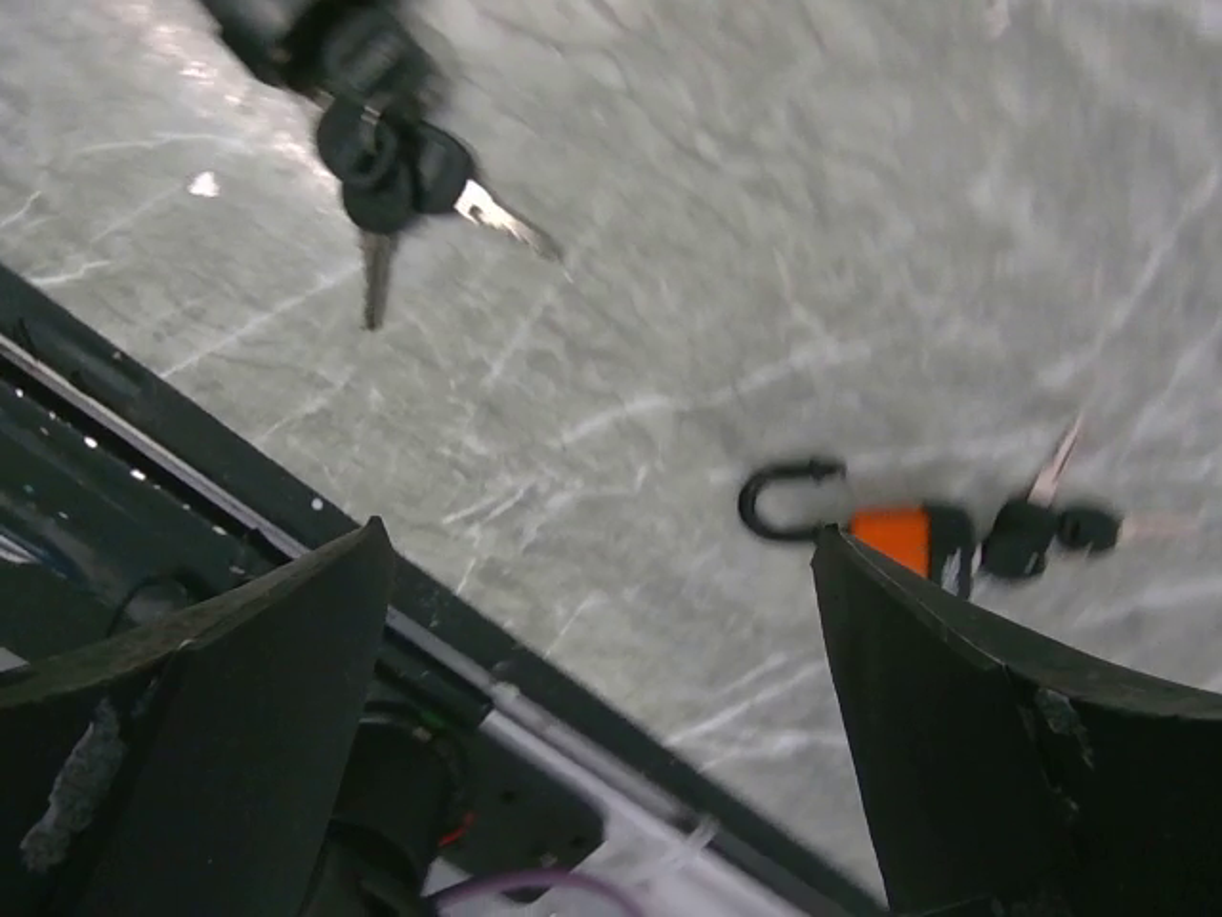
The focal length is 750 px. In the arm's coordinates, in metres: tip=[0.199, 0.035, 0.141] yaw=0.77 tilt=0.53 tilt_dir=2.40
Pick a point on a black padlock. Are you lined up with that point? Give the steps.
Black padlock: pixel (354, 48)
Going straight down, the gripper lands at: (626, 381)
Error right in the picture: about -0.080 m
Error up in the picture: about 0.107 m
Picture right, in the arm's axes = (cos(yaw), sin(yaw)) = (cos(0.77), sin(0.77)) = (0.718, 0.696)
Picture up, in the arm's axes = (-sin(yaw), cos(yaw)) = (-0.696, 0.718)
Move = error right * picture right + error up * picture up = -0.080 * (0.718, 0.696) + 0.107 * (-0.696, 0.718) = (-0.132, 0.021) m
Goal = tip + move = (0.199, 0.035) + (-0.132, 0.021) = (0.067, 0.056) m
Distance to move = sqrt((-0.132)^2 + 0.021^2) = 0.134 m
Lined up (within 0.02 m)? 0.134 >= 0.02, so no
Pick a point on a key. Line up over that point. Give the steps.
Key: pixel (1035, 539)
Going straight down, the gripper lands at: (626, 381)
Error right in the picture: about 0.153 m
Error up in the picture: about -0.056 m
Picture right, in the arm's axes = (cos(yaw), sin(yaw)) = (cos(0.77), sin(0.77)) = (0.718, 0.696)
Picture up, in the arm's axes = (-sin(yaw), cos(yaw)) = (-0.696, 0.718)
Move = error right * picture right + error up * picture up = 0.153 * (0.718, 0.696) + (-0.056) * (-0.696, 0.718) = (0.149, 0.066) m
Goal = tip + move = (0.199, 0.035) + (0.149, 0.066) = (0.348, 0.101) m
Distance to move = sqrt(0.149^2 + 0.066^2) = 0.163 m
Already lined up (within 0.02 m)? 0.163 >= 0.02, so no
